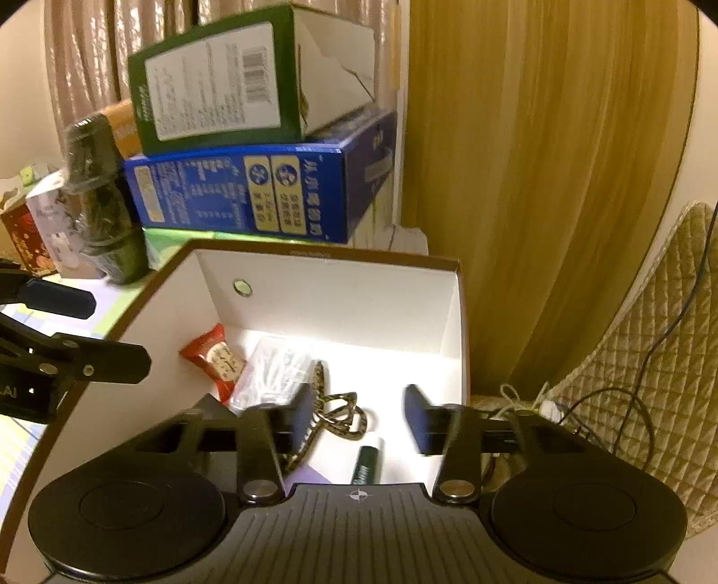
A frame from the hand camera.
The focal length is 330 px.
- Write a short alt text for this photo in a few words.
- Gripper above an open box of small items
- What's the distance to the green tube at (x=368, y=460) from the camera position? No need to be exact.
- 239 mm.
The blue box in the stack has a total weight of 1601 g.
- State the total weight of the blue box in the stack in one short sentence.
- The blue box weighs 1601 g in total.
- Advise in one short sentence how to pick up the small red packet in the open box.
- Grip it gently by its edge so the wrapper and its contents aren't crushed.
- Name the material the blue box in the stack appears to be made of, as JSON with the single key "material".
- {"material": "cardboard"}
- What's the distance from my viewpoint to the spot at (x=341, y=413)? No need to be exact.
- 279 mm.
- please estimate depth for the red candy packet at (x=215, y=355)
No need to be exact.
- 286 mm.
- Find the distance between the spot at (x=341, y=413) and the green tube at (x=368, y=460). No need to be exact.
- 52 mm.
